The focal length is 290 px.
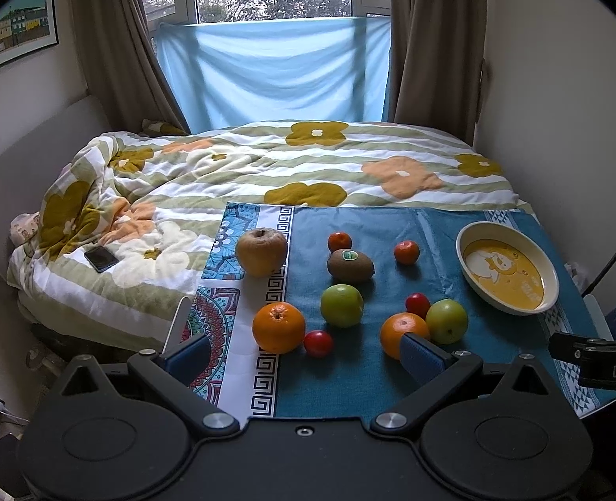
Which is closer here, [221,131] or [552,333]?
[552,333]

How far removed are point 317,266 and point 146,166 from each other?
100.8cm

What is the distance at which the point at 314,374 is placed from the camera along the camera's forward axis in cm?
31.2

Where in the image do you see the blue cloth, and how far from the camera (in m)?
(388,232), 0.491 m

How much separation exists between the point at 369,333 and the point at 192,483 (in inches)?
13.11

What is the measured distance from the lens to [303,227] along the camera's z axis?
506 mm

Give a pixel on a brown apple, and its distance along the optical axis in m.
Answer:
[262,251], 0.387 m

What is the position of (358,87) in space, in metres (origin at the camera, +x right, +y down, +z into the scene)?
(0.291, -0.951, 1.507)

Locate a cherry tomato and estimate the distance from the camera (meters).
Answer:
(318,343), 0.319 meters

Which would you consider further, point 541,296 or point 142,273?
point 142,273

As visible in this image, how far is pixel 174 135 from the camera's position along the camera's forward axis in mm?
1516

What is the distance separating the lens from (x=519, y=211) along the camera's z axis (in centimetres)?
54.1

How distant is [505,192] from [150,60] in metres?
1.824

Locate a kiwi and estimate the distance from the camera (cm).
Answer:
[350,265], 39.2 cm

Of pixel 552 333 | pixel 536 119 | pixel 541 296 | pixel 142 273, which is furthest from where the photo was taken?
pixel 536 119

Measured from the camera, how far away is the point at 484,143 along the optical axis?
132.5 cm

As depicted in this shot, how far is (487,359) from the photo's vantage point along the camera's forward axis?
0.306m

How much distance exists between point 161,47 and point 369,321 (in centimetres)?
179.7

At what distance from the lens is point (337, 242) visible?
1.431ft

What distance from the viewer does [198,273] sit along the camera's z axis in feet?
2.231

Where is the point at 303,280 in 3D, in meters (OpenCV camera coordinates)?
(-0.006, 0.042, 0.417)
